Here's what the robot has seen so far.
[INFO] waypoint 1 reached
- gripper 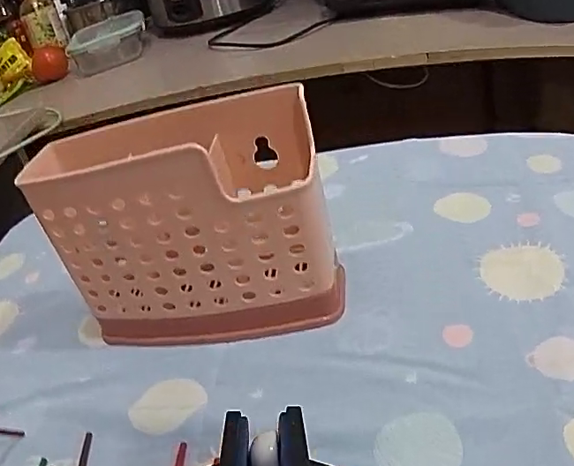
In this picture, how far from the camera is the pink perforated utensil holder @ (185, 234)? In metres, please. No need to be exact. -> 0.33
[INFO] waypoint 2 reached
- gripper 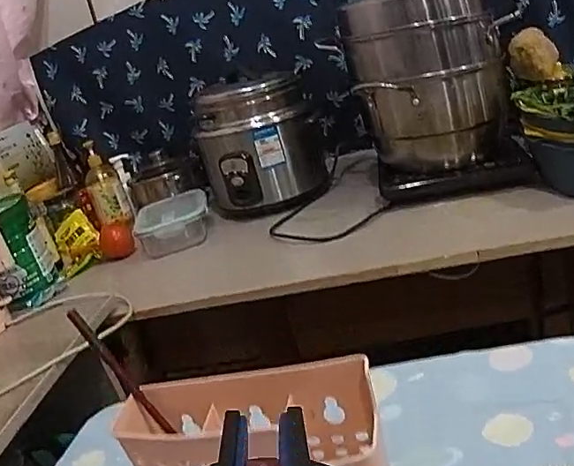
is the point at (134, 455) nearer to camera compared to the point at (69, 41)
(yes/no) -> Yes.
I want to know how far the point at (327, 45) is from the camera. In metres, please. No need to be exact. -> 1.22
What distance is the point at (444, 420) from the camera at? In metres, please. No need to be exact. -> 0.48
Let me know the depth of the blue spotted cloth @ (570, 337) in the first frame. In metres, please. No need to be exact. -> 0.30
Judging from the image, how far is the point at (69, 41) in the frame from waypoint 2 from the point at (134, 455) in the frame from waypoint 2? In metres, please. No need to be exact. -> 1.23
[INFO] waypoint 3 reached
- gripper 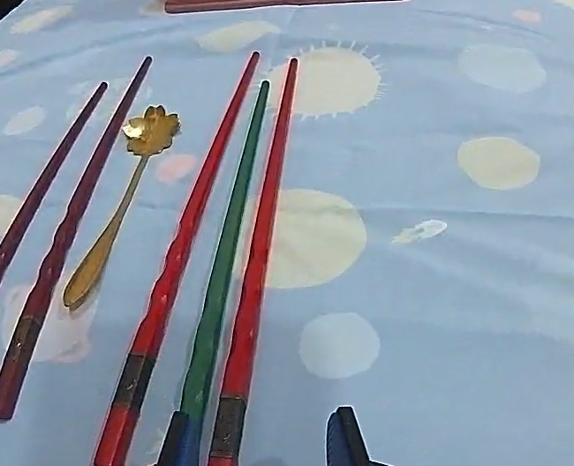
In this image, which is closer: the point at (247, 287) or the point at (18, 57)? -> point at (247, 287)
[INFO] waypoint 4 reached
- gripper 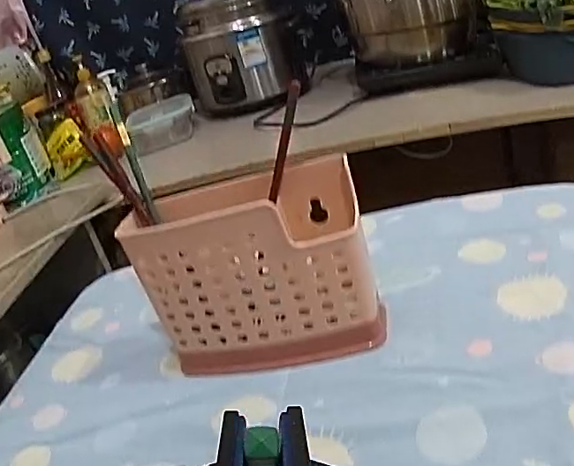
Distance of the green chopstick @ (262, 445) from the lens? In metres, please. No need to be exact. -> 0.11
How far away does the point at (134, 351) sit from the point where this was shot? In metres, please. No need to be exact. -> 0.53
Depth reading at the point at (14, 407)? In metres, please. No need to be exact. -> 0.50
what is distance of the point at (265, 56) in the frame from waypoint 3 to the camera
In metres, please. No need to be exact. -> 0.30
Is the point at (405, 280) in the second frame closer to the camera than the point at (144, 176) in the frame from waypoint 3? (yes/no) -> No.
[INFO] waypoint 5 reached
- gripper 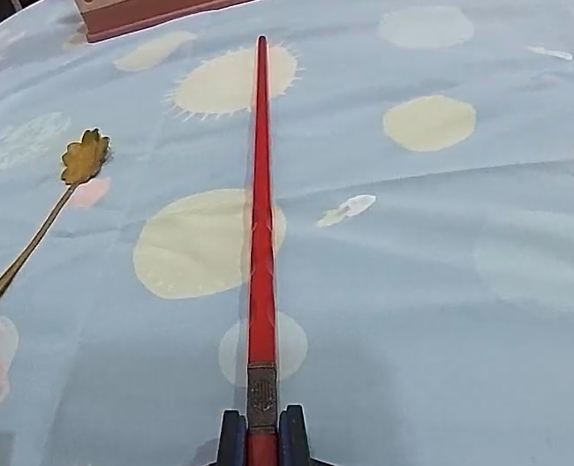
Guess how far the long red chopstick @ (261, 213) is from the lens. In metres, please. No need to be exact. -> 0.18
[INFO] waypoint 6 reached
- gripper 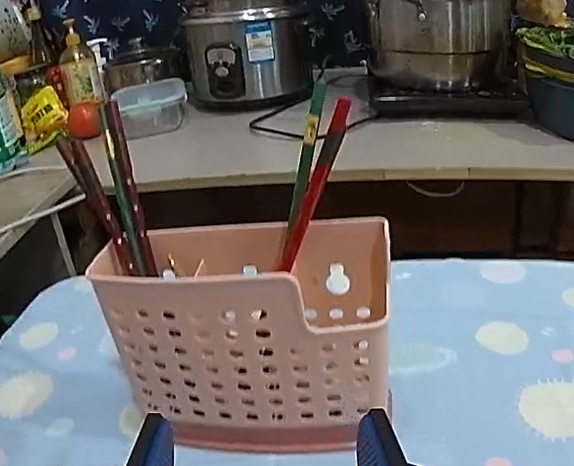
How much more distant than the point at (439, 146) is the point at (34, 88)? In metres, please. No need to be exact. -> 0.27
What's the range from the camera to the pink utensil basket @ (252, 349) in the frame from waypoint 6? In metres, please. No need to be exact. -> 0.33
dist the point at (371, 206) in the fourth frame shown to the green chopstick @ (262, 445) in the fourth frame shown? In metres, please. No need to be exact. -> 0.87
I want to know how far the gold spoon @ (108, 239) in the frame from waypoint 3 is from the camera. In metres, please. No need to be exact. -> 0.21
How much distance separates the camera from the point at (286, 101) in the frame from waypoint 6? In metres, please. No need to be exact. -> 1.04
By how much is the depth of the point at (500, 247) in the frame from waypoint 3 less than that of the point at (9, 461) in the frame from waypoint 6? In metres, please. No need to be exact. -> 0.19
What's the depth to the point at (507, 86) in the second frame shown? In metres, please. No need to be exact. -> 0.92
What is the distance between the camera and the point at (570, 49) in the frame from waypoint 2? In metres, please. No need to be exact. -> 1.03
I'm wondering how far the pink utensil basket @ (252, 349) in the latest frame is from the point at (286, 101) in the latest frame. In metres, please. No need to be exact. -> 0.79
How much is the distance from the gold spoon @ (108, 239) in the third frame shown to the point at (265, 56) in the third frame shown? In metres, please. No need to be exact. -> 0.15
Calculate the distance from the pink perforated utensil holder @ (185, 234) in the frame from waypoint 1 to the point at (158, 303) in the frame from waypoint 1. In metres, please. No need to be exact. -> 0.06
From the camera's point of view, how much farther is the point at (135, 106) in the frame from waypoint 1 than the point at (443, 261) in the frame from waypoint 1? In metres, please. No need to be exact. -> 0.36
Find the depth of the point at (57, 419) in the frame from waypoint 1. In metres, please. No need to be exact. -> 0.34
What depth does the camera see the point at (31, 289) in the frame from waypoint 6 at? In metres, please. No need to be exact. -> 0.85
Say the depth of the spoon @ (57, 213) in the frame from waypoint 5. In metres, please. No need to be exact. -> 0.22
